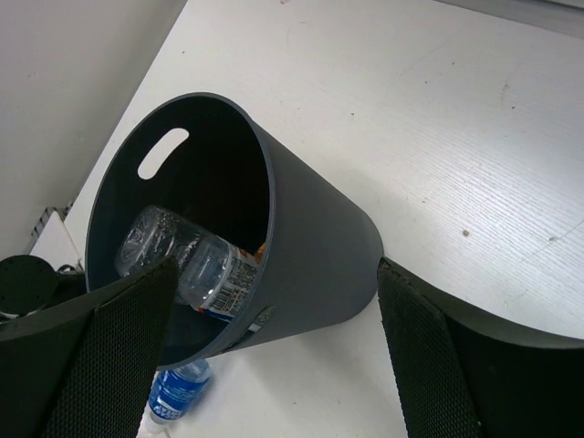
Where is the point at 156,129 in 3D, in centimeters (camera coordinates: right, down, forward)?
(-11.3, -7.9, 29.6)

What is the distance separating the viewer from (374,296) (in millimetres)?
408

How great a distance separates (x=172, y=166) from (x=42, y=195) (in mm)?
717

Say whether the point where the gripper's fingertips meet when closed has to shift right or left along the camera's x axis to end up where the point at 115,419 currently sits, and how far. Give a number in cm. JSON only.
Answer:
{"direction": "left", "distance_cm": 4.3}

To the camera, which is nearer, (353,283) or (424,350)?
(424,350)

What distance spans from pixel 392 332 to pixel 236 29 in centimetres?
64.6

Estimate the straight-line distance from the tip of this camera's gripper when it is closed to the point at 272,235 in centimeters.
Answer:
5.0

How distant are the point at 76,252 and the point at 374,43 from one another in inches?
28.22

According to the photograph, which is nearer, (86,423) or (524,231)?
(86,423)

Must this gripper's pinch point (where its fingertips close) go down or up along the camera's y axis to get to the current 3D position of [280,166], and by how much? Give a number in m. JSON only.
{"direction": "up", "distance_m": 0.052}

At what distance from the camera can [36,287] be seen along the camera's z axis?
361 millimetres

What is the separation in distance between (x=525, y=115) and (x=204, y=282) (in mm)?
353

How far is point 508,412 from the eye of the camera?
62 mm

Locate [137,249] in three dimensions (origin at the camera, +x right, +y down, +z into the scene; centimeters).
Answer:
(-12.0, 1.9, 27.6)

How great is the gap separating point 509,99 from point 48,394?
44.0 cm

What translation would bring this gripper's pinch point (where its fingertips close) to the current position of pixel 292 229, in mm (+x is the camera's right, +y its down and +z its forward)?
(6, -14, 66)

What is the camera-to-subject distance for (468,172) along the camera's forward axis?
0.38m

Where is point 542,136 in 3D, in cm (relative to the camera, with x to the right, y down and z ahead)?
(24.7, -8.7, 34.8)

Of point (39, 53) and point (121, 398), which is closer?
point (121, 398)

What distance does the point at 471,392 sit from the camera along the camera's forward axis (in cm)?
7.1

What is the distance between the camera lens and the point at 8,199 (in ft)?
2.65

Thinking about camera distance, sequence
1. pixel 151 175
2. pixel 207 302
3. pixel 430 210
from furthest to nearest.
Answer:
pixel 151 175 → pixel 430 210 → pixel 207 302

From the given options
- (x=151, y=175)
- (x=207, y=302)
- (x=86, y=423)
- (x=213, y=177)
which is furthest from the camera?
(x=151, y=175)

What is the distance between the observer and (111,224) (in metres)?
0.31

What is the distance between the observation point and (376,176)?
43.4cm

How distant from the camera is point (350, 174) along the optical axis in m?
0.45

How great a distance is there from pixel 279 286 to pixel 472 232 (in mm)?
244
